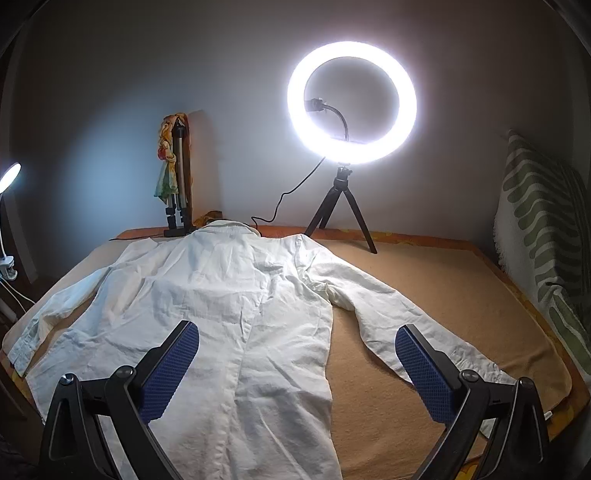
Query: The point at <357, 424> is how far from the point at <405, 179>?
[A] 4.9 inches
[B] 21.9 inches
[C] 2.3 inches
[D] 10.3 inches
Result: B
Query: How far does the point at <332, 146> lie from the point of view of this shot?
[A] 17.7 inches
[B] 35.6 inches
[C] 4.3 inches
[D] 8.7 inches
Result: A
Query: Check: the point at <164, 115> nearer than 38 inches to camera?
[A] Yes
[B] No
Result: A
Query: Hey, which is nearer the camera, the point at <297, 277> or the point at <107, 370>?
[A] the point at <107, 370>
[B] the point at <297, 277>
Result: A
